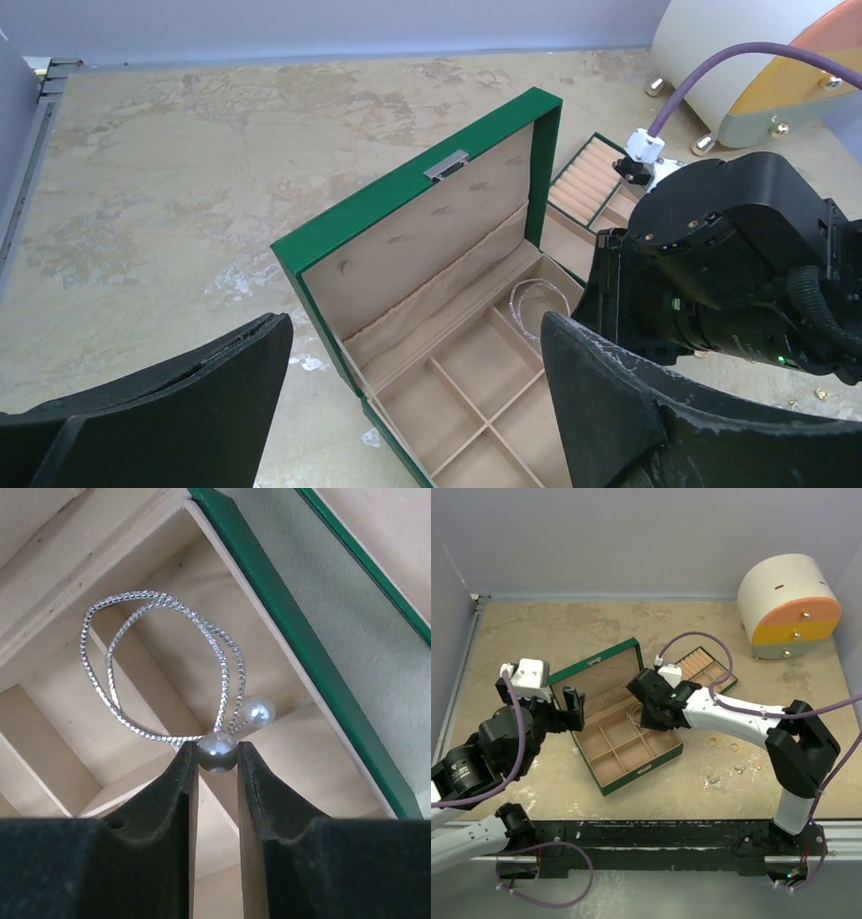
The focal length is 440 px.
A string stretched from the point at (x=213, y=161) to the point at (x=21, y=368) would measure 275 mm.
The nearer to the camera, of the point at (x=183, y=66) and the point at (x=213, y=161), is the point at (x=213, y=161).
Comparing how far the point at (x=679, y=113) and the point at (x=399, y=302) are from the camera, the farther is the point at (x=679, y=113).
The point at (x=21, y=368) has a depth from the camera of 395 mm.
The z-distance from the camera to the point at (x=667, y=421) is 69 mm.
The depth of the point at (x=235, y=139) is 551 mm.
